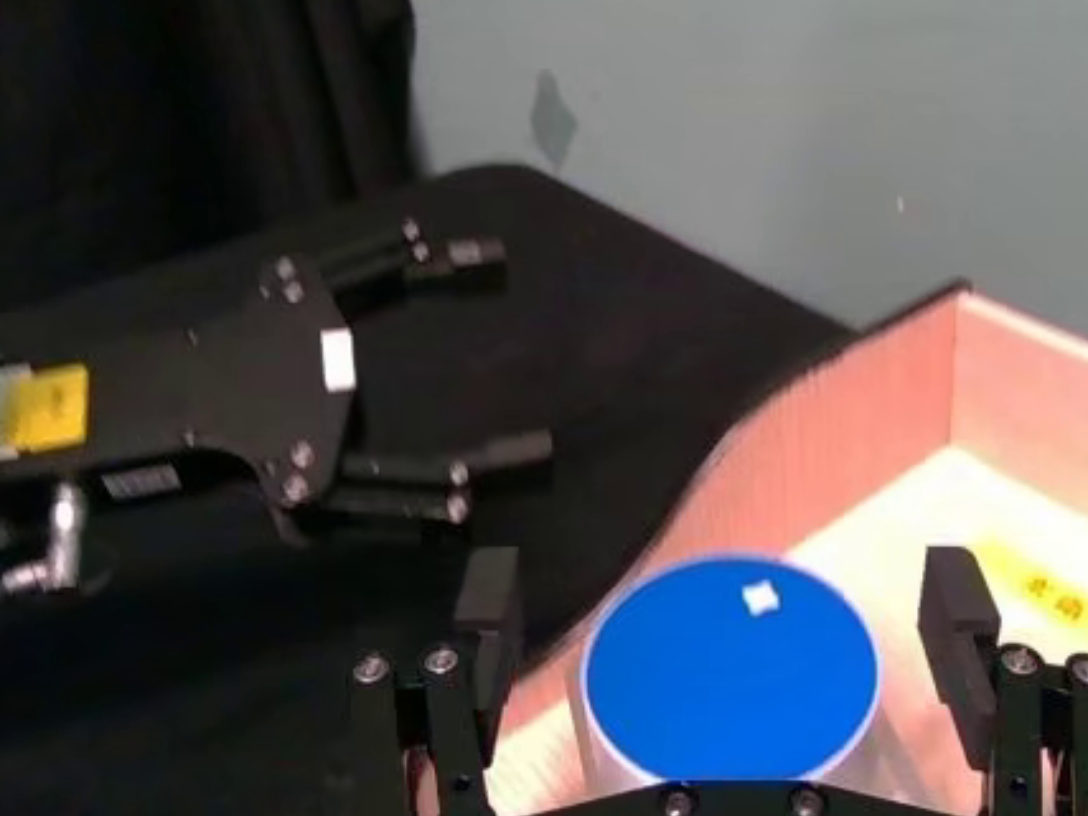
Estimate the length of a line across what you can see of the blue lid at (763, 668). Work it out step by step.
Physical size ~ 5.2 cm
Edges: (585, 668), (878, 668)
Size in pixels = 878 - 585 = 293 px
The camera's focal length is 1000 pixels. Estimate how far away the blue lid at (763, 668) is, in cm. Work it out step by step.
Depth = focal length * physical size / size in pixels = 1000 * 5.2 / 293 = 17.7 cm
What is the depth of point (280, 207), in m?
0.917
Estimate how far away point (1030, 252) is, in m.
0.428
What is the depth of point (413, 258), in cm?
32.6
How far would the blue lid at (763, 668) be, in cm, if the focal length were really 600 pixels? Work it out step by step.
Depth = focal length * physical size / size in pixels = 600 * 5.2 / 293 = 10.6 cm
